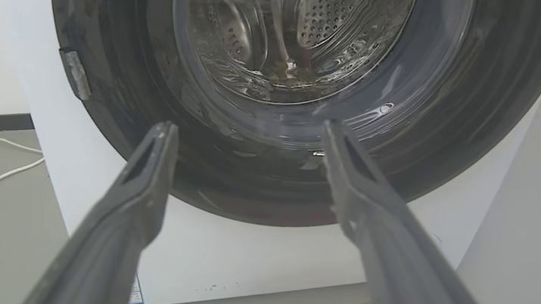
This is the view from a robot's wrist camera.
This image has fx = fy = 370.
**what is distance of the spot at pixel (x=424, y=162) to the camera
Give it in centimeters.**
Depth: 46.1 cm.

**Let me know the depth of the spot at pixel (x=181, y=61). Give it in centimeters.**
Somewhere near 37.1 cm.

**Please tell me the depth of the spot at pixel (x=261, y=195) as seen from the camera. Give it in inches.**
It's roughly 18.0 in from the lens.

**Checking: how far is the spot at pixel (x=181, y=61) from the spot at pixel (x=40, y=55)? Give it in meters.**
Best guess: 0.135 m.

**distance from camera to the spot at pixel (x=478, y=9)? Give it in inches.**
14.5 in from the camera.

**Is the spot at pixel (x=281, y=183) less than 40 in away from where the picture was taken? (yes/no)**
yes

